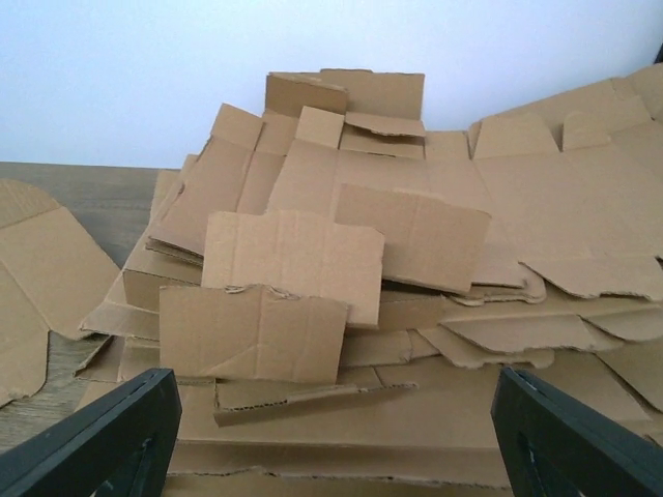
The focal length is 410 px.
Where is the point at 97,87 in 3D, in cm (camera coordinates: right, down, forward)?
(-27.8, -19.4, 48.0)

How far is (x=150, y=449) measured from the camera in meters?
0.088

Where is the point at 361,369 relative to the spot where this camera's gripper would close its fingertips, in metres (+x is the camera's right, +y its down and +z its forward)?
(0.016, 0.034, 0.133)

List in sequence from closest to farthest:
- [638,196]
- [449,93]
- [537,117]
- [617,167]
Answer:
[638,196], [617,167], [537,117], [449,93]

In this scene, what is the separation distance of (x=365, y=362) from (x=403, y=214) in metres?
0.087

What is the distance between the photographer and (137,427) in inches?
3.13

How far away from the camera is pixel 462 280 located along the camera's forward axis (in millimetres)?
244

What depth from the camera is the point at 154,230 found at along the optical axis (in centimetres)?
25.8

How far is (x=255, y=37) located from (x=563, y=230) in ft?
1.204

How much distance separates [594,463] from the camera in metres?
0.065

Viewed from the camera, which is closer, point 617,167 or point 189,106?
point 617,167

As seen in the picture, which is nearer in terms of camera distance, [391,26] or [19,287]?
[19,287]

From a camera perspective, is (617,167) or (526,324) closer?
(526,324)

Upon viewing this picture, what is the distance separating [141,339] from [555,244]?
0.950 ft

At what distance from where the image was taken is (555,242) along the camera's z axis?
0.304 m

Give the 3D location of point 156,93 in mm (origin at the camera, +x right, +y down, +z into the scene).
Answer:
(-208, -186, 482)

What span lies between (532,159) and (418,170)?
0.117 m

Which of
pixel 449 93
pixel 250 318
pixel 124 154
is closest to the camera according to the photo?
pixel 250 318

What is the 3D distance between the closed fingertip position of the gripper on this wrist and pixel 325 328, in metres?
0.101

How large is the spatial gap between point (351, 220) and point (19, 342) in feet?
0.768

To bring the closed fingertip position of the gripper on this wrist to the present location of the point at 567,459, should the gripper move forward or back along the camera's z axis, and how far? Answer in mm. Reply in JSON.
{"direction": "back", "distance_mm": 22}

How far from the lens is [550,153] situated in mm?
414

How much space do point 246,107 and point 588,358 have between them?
0.429 m

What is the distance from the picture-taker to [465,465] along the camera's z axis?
0.185m

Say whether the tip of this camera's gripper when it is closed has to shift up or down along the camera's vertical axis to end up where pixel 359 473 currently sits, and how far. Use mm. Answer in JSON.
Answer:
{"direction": "down", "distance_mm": 67}

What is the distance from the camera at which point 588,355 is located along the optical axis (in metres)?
0.236

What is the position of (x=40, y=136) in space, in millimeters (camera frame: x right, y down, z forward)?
(-375, -146, 520)
